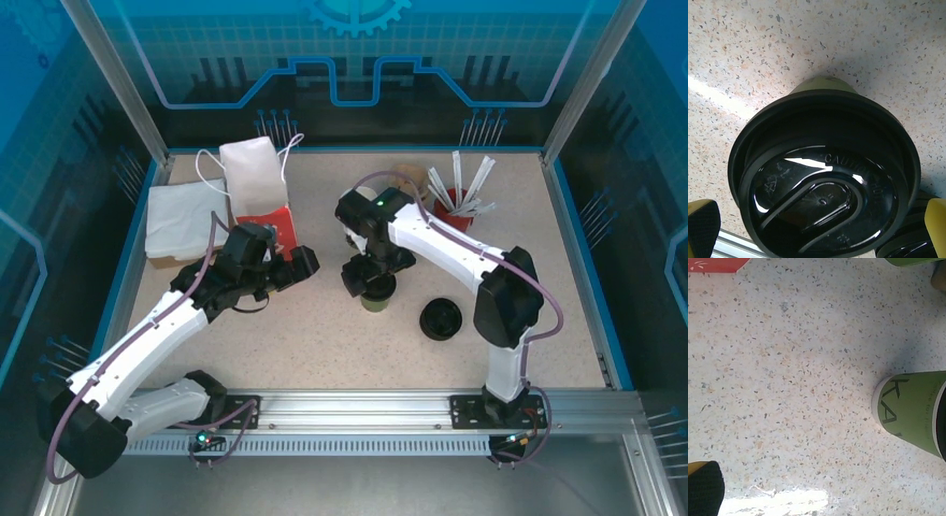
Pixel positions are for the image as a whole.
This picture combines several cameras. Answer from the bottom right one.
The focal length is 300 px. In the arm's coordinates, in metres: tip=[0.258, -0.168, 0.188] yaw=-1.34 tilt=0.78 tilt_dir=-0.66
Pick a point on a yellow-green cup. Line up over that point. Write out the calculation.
Yellow-green cup: at (915, 409)
Where the gripper would land: (730, 408)
Error right in the picture: about 0.129 m
Error up in the picture: about -0.003 m
Picture right, in the arm's axes = (cos(yaw), sin(yaw)) = (cos(-1.34), sin(-1.34)) = (0.229, -0.973)
Picture up, in the arm's axes = (-sin(yaw), cos(yaw)) = (0.973, 0.229)
Move = error right * picture right + error up * picture up = 0.129 * (0.229, -0.973) + (-0.003) * (0.973, 0.229) = (0.027, -0.126) m
Goal = tip + move = (0.258, -0.168) + (0.027, -0.126) = (0.285, -0.294) m
Length of the move = sqrt(0.027^2 + (-0.126)^2) = 0.129 m
Lined up before the move (within 0.02 m)? 0.129 >= 0.02, so no
